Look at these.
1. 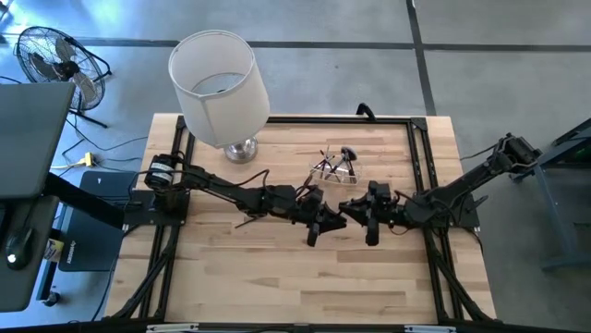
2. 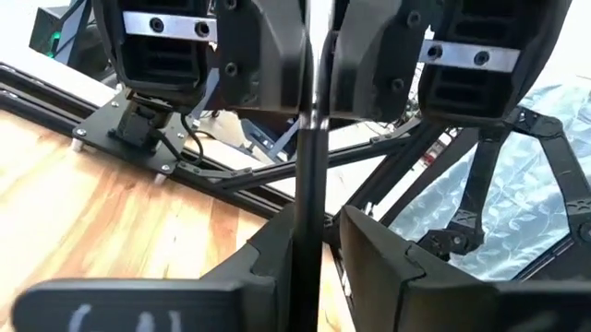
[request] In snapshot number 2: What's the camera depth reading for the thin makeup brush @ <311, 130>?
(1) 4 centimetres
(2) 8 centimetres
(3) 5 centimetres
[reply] 2
